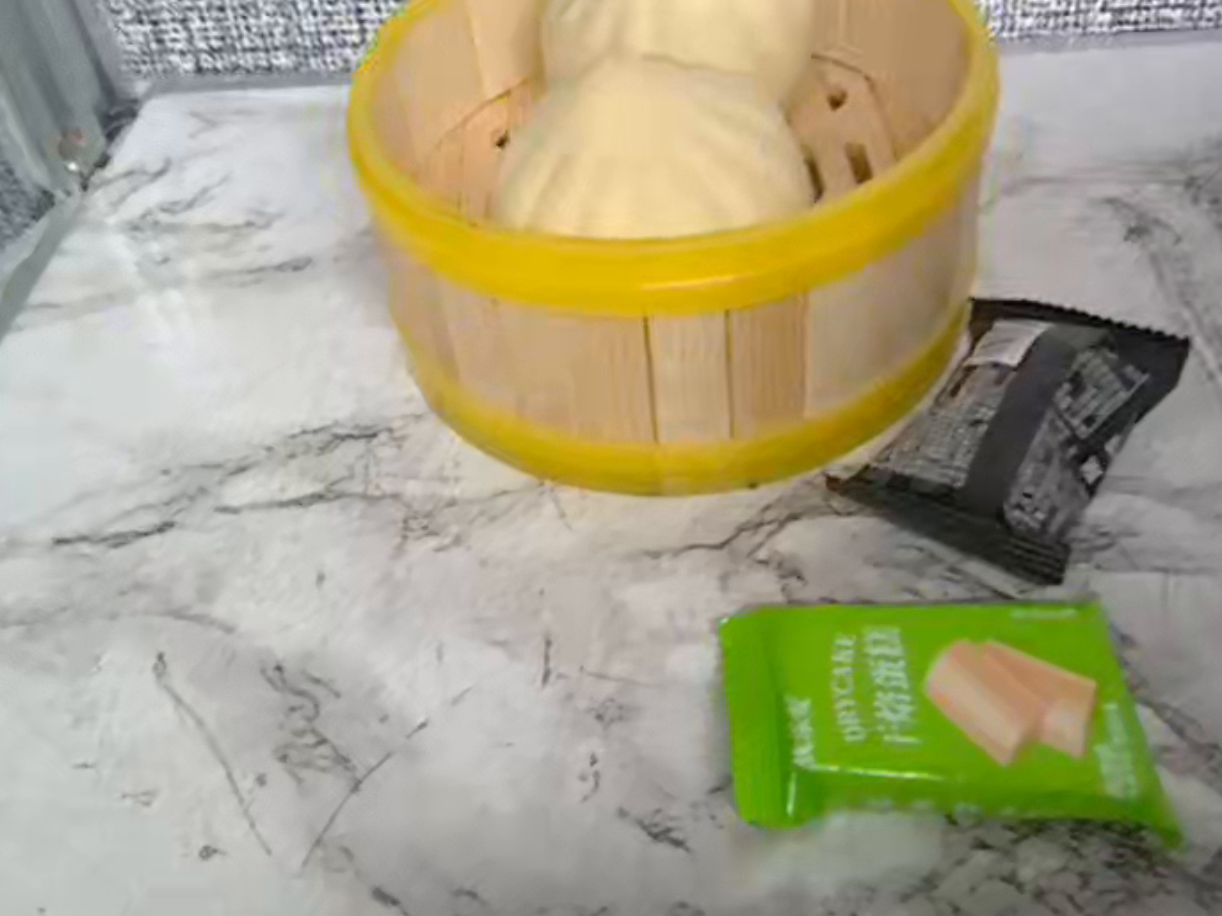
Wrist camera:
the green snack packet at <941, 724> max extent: 8 centimetres
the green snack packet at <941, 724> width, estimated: 4 centimetres
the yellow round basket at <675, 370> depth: 26 centimetres
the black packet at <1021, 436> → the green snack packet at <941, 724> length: 7 centimetres
